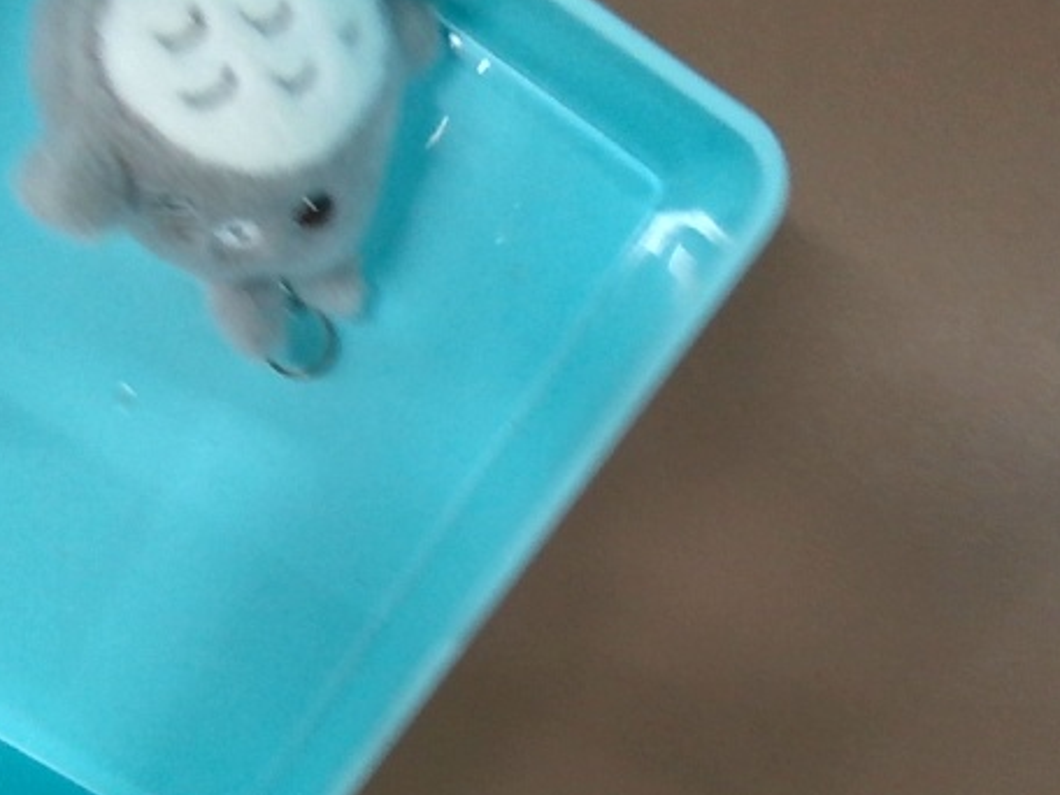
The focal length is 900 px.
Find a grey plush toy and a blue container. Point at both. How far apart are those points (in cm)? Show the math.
Grey plush toy: at (221, 89), depth ≈ 19.0 cm
Blue container: at (87, 570), depth ≈ 31.7 cm
Gap across the image ≈ 13.9 cm
Depth gap = 31.7 − 19.0 = 12.7 cm
Total distance = √(gap across the image² + depth gap²) = √(13.9² + 12.7²) = 18.8 cm
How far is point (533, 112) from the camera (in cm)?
25.6
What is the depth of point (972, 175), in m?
0.255
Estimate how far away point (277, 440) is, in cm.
29.6
